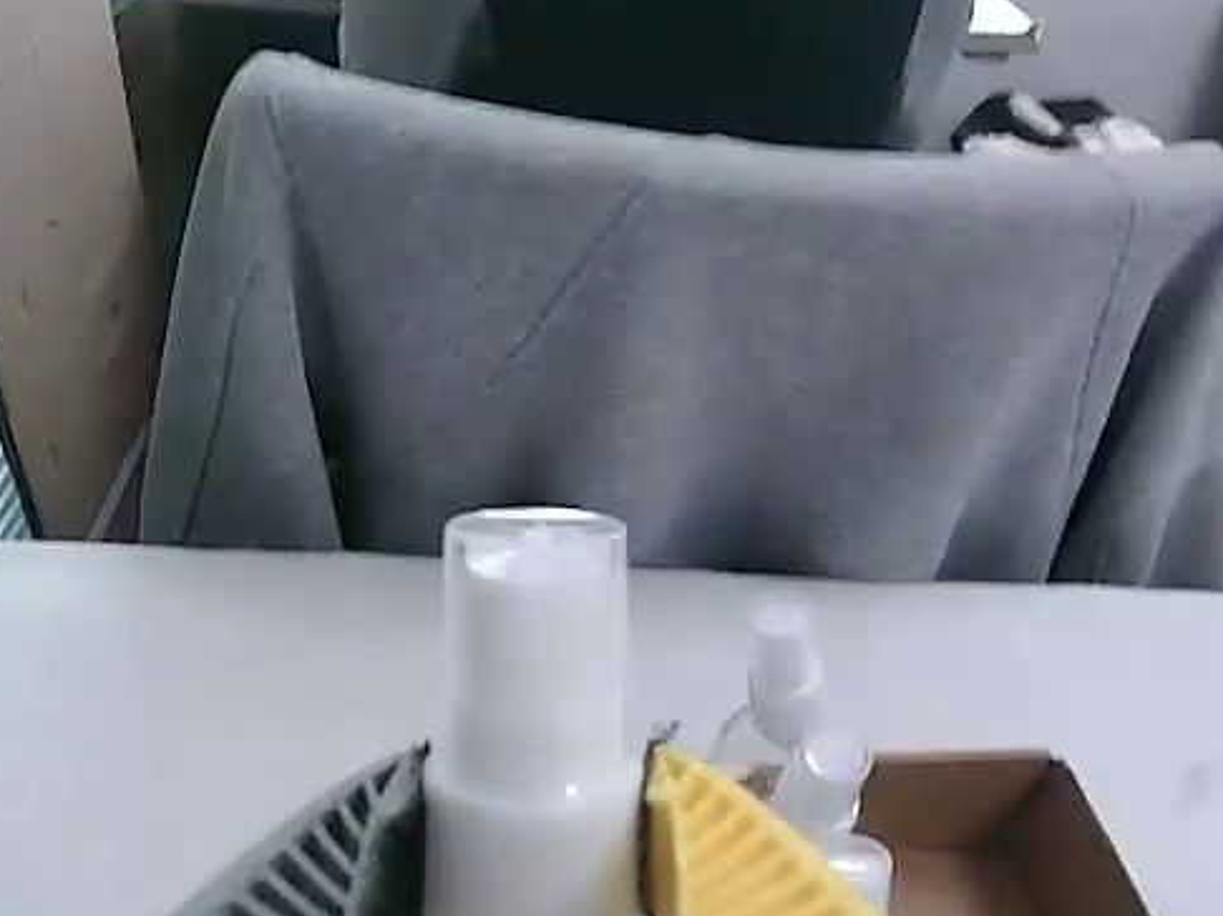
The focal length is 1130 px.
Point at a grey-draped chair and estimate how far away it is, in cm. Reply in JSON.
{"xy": [751, 313], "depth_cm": 54.5}
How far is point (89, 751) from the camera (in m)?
0.463
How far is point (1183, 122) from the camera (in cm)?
195.7
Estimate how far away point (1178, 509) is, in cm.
63.0
